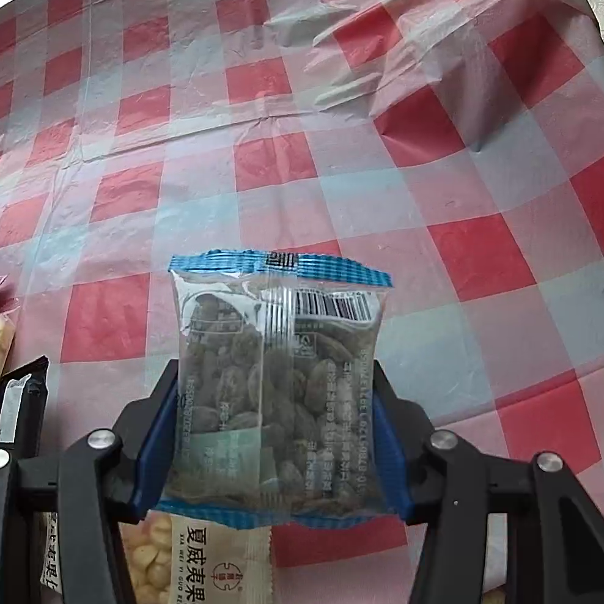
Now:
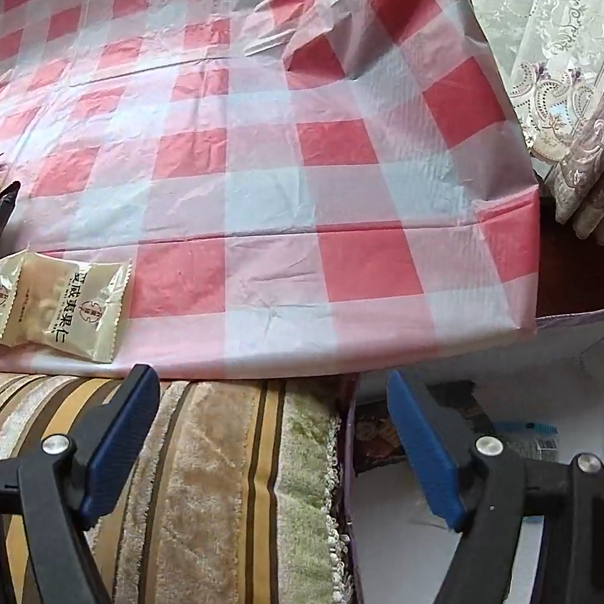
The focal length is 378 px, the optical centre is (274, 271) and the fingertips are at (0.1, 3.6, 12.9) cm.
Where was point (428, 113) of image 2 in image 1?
[579, 207]
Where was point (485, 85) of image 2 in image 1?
out of view
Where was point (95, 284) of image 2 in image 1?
[222, 542]
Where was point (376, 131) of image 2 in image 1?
[521, 231]
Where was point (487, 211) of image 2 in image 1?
out of view
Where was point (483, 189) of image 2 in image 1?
out of view
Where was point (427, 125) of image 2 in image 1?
[578, 224]
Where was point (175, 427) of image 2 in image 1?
out of view
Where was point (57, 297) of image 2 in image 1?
[164, 550]
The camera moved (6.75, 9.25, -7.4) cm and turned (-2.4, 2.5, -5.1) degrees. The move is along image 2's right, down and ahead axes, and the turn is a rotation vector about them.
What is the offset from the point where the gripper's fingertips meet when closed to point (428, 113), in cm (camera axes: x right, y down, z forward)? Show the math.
Same point in image 1: (579, 207)
Lens distortion: too large to triangulate
Depth by eye ≈ 25.9 cm
Right of the camera ≈ 12.0 cm
Down from the camera ≈ -12.3 cm
Offset = (right, down, depth) − fingertips = (12.0, -12.3, 25.9) − (0.1, 3.6, 12.9) = (11.9, -15.9, 13.0) cm
Between the fingers? no
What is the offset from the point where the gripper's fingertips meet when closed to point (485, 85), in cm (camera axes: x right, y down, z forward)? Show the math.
Same point in image 1: out of view, so can't triangulate
Depth by eye ≈ 21.9 cm
Right of the camera ≈ 15.4 cm
Down from the camera ≈ -13.5 cm
Offset = (right, down, depth) − fingertips = (15.4, -13.5, 21.9) − (0.1, 3.6, 12.9) = (15.3, -17.1, 9.0) cm
Between the fingers? no
